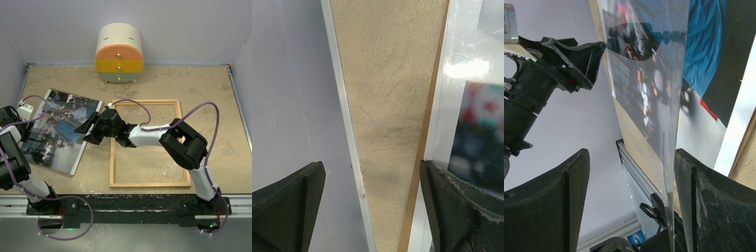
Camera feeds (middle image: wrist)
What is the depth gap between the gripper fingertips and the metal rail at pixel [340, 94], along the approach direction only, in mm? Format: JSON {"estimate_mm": 72}
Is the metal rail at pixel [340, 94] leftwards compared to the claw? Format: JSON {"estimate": true}
